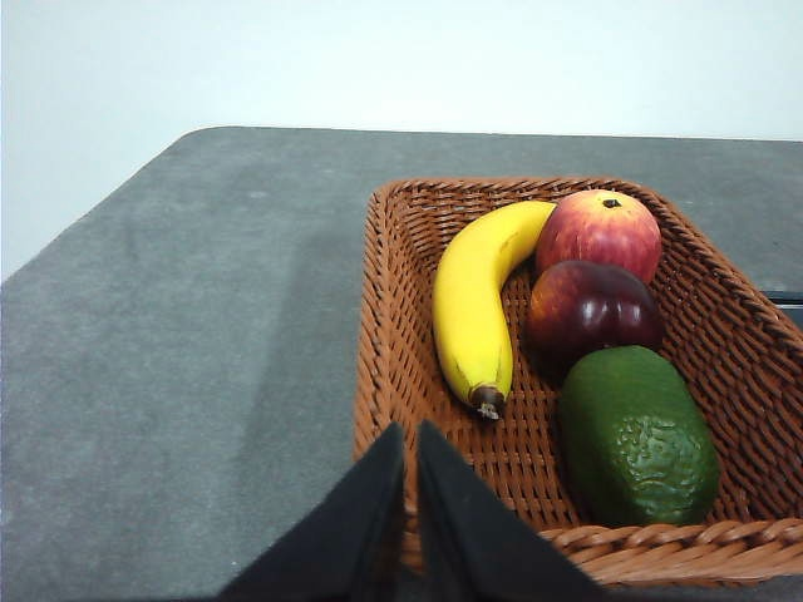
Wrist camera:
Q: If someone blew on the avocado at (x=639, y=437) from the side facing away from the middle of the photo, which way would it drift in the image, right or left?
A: left
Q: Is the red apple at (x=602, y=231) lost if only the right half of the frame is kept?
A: no
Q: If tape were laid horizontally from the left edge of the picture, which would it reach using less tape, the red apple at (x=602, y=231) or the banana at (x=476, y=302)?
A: the banana
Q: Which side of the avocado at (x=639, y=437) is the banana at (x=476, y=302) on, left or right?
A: left
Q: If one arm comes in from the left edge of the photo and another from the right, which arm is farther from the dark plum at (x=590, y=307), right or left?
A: left
